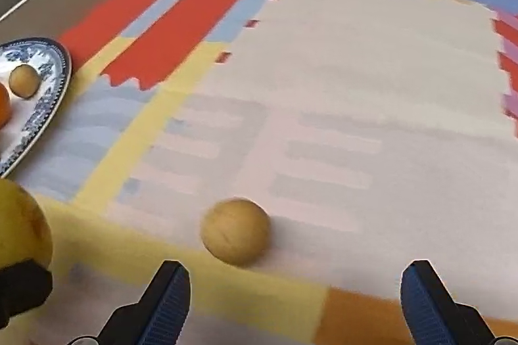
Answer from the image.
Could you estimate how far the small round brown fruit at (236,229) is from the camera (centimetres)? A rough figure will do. 15 cm
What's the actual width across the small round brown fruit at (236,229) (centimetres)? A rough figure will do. 3 cm
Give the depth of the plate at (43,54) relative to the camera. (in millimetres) 283 mm
